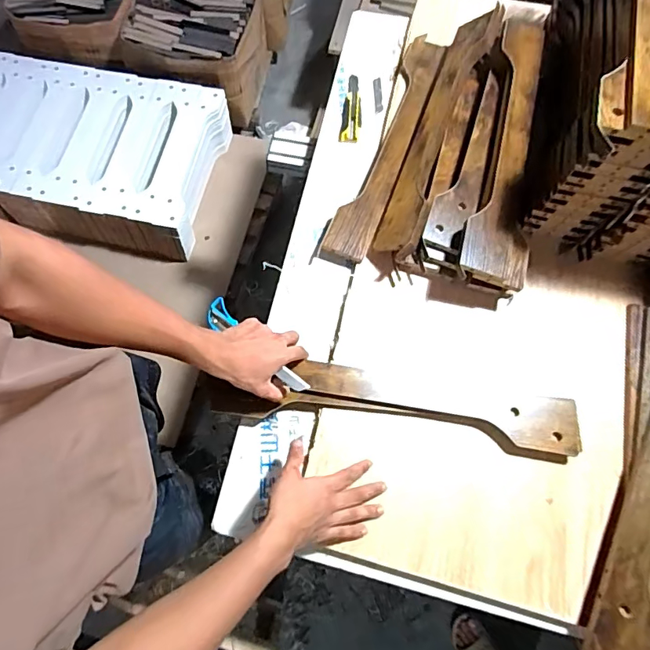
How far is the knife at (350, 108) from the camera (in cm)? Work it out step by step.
Opposite edges: (356, 75), (347, 142)
Physical size across the line of sight ≈ 14.1 cm
Size in pixels = √((356 − 347)² + (142 − 75)²) = 68 px
Focal length ≈ 460 px
Depth = focal length × physical size ÷ size in pixels = 460 × 14.1 ÷ 68 = 95.4 cm
